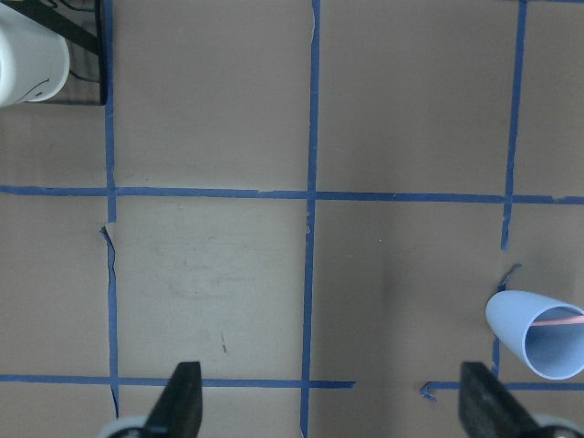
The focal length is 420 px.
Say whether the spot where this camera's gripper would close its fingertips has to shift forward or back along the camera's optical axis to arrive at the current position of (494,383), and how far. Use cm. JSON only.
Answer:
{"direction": "back", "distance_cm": 3.4}

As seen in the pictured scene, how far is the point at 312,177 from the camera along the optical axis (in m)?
0.51

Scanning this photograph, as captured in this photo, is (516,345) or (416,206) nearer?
(516,345)

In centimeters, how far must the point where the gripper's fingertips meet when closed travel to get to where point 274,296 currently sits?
36.9

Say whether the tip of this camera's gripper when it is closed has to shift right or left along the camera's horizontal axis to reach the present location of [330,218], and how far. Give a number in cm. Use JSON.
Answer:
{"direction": "right", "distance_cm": 3.2}

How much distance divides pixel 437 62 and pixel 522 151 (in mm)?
149

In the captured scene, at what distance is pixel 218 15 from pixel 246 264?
29.4cm

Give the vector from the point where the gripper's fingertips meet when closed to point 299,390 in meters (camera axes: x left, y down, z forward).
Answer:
(0.006, 0.158, 0.378)

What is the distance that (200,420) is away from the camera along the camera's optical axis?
14.6 centimetres

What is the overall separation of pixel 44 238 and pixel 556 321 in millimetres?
596

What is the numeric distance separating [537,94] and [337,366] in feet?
1.35

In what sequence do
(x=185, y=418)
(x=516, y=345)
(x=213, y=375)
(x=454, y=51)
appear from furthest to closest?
(x=213, y=375) > (x=454, y=51) > (x=516, y=345) > (x=185, y=418)

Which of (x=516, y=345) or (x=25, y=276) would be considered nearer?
(x=516, y=345)

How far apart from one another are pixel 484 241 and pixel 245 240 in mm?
295

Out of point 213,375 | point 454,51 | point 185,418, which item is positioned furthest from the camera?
point 213,375

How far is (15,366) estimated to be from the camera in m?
0.53

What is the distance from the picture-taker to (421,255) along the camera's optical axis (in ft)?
1.72

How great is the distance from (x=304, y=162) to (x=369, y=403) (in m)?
0.32

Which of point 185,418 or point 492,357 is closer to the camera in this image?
point 185,418

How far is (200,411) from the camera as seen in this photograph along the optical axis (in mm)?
146

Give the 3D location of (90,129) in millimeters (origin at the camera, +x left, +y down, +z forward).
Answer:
(241, -109, 501)

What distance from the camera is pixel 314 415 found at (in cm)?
54.2

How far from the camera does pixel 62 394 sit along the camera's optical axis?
533 mm

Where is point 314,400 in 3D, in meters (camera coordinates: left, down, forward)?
(-0.025, 0.229, 0.539)

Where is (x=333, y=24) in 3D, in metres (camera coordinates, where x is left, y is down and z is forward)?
(-0.046, -0.230, 0.494)

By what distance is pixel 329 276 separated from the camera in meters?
0.52

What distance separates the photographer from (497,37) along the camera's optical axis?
19.62 inches
